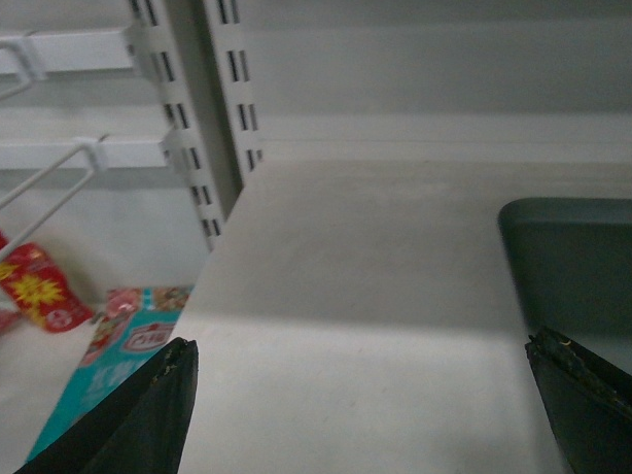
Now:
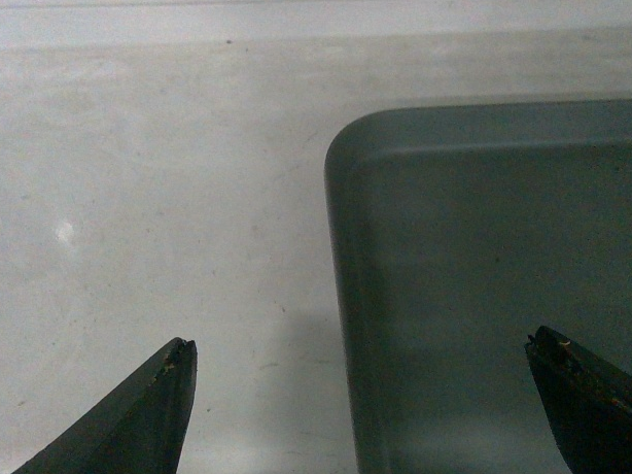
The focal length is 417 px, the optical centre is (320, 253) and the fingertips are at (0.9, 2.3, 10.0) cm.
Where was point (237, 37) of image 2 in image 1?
[430, 159]
